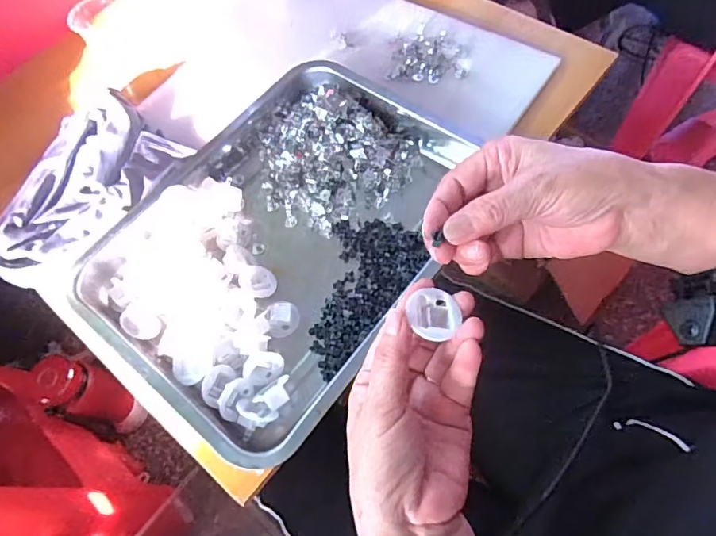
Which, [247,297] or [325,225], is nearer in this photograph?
[247,297]

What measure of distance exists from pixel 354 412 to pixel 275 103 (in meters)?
0.375

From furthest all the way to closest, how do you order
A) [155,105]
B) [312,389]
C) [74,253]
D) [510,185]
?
[155,105], [74,253], [312,389], [510,185]

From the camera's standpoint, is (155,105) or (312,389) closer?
(312,389)

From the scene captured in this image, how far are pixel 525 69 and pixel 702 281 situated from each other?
0.351 meters

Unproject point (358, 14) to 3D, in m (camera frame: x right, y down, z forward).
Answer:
(0.001, -0.359, 0.680)

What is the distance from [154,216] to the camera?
0.477 m

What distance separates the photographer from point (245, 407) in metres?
0.398

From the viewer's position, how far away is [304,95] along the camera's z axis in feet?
1.777

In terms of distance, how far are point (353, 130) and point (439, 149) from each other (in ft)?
0.303

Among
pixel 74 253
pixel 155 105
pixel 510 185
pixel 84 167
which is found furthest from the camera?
pixel 155 105

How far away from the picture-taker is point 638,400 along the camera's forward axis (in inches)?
17.24

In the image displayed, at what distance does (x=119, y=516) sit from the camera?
0.722 metres

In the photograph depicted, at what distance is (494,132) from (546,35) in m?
0.159

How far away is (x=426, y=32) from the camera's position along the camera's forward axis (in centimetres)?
59.2

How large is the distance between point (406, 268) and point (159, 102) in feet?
1.213

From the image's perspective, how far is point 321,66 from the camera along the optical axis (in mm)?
533

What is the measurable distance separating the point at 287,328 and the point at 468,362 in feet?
0.664

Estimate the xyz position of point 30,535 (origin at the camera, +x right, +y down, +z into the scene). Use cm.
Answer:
(-38.1, 31.2, 56.0)

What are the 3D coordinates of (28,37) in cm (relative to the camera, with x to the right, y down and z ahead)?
(-42.9, -30.0, 62.6)

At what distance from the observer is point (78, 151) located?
52.9 centimetres

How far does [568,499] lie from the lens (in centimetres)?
35.0

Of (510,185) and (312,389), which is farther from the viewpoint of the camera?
(312,389)
